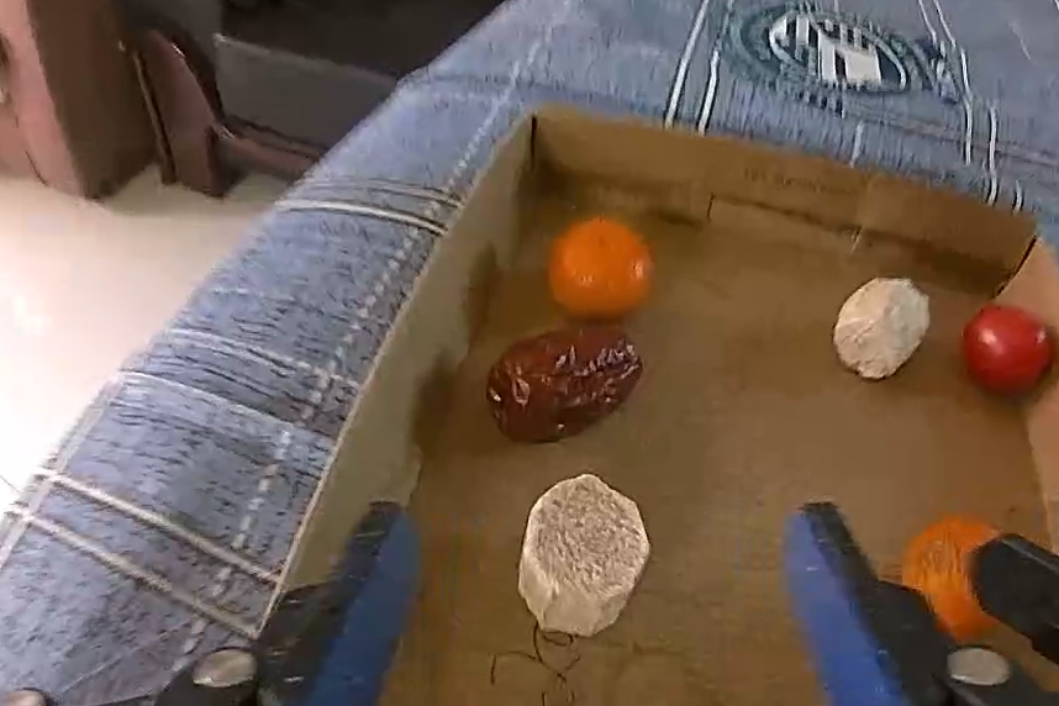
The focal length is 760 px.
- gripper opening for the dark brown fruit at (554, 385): 2.8 cm
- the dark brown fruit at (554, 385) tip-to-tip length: 4.4 cm
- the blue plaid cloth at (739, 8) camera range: 43.0 cm
